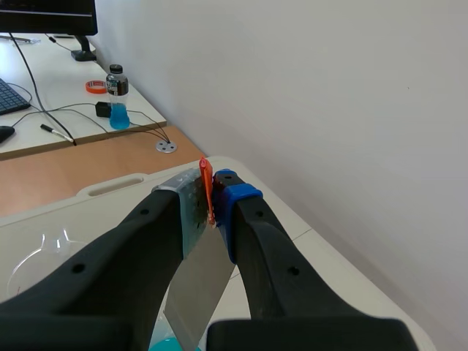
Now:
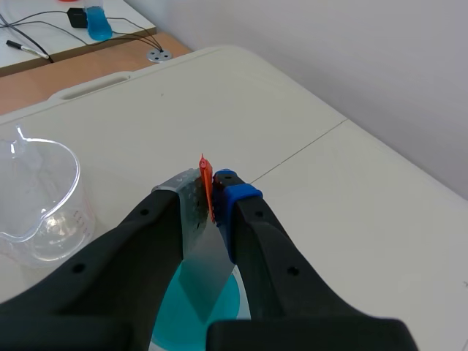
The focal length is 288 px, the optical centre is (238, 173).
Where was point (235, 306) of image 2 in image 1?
out of view
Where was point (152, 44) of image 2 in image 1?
[161, 137]
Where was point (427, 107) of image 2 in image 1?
[378, 220]
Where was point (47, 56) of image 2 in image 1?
[72, 140]
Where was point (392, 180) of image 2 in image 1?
[343, 284]
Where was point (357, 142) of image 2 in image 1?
[318, 249]
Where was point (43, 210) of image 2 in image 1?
hidden
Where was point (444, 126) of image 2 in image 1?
[392, 238]
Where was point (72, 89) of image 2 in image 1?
[97, 186]
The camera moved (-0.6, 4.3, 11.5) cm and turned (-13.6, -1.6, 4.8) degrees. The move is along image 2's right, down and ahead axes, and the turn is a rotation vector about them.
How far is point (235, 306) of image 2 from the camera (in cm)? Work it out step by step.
Match in image 1: out of view, so can't triangulate
Depth by eye: about 23.6 cm
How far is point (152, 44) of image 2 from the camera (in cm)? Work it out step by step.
Match in image 1: (161, 137)
Lens distortion: small
Corrected for the turn = (161, 137) rotated by (13.6, 1.6, -4.8) degrees = (160, 71)
Parallax in y = 71 - 44 = 27 px
Pixels from centre = 71 - 173 = -102 px
Depth = (focal length * move down - pixels from centre * move ahead) / parallax = (288 * 4.3 - (-102) * 11.5) / 27 = (1238.4 - (-1173)) / 27 = 2411.4 / 27 = 89.3 cm
